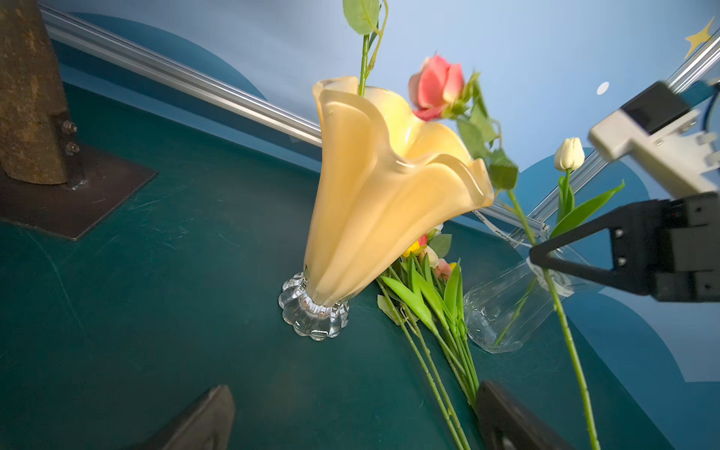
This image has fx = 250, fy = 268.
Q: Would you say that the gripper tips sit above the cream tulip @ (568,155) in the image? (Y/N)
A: N
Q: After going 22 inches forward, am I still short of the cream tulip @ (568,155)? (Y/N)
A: N
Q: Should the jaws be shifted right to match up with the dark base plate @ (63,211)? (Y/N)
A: N
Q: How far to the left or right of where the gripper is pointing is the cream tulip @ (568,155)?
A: 298 millimetres right
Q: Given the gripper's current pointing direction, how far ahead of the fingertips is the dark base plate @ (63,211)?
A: roughly 170 millimetres
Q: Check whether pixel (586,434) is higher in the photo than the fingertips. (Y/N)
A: N
